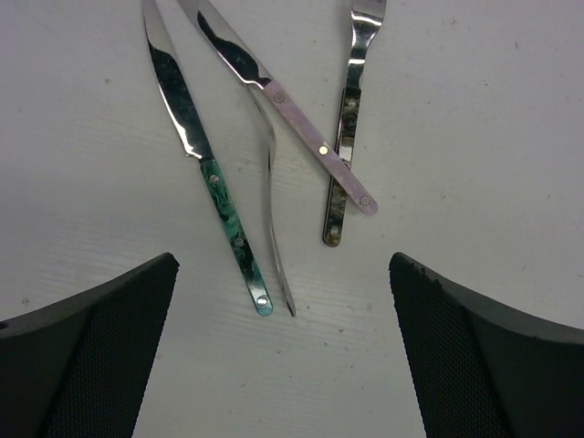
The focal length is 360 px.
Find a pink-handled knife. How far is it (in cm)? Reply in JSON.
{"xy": [341, 172], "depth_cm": 24.8}
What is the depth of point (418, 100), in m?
0.273
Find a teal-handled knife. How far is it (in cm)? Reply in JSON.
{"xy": [175, 93], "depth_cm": 23.5}
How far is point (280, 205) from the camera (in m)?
0.258
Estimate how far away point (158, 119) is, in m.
0.237
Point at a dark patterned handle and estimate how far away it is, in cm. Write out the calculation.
Location: (210, 168)
Opposite edges: (207, 160), (266, 315)
Size in the image = √((266 − 207)² + (315 − 160)²) = 166 px
True size ≈ 11.6 cm
Distance = focal length × true size / size in the image = 360 × 11.6 / 166 = 25.2 cm
